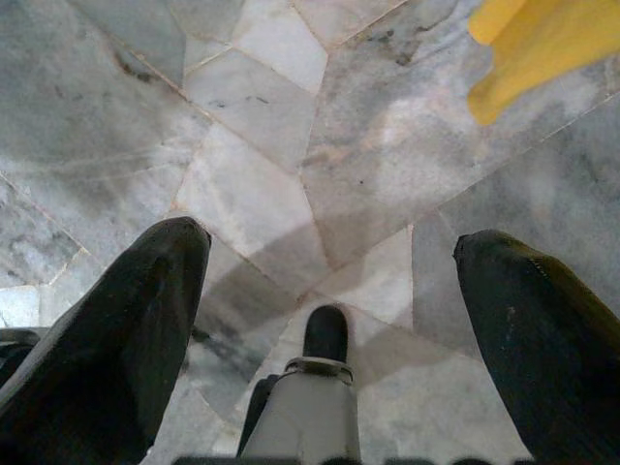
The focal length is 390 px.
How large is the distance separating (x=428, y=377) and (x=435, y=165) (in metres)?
0.340

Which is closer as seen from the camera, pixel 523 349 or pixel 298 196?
pixel 523 349

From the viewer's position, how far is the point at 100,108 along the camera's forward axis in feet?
2.218

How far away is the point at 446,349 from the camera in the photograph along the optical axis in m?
0.630

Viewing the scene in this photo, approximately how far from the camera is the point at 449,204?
63.6 cm

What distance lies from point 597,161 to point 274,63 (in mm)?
543

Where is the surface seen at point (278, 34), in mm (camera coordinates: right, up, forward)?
(-53, 327, 657)

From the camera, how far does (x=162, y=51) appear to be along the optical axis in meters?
0.671

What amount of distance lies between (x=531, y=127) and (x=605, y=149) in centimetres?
12.0

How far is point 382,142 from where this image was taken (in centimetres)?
64.5

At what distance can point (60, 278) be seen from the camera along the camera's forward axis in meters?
0.675

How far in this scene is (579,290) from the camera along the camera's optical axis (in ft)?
0.220

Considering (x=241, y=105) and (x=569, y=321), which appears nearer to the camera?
(x=569, y=321)

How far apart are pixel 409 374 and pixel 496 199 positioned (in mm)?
314

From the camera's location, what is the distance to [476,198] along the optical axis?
634mm

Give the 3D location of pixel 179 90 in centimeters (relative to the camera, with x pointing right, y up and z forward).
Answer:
(-22.2, 23.7, 66.8)

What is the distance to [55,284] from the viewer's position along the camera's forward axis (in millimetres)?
676

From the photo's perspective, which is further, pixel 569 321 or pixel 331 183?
pixel 331 183

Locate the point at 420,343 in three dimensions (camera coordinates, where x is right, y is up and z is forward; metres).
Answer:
(0.177, -0.181, 0.633)

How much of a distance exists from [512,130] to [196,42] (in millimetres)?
544

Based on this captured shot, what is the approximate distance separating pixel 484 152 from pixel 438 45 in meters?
0.190
